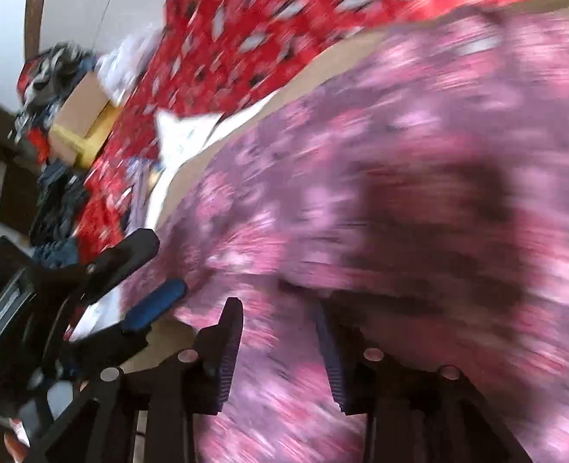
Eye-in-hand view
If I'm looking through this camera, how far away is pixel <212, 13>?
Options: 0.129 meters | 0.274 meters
0.274 meters
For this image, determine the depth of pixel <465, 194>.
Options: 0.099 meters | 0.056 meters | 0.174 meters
0.099 meters
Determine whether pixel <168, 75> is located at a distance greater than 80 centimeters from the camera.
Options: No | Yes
No
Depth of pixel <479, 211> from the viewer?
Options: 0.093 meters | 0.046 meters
0.093 meters
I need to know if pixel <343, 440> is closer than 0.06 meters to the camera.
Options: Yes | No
No
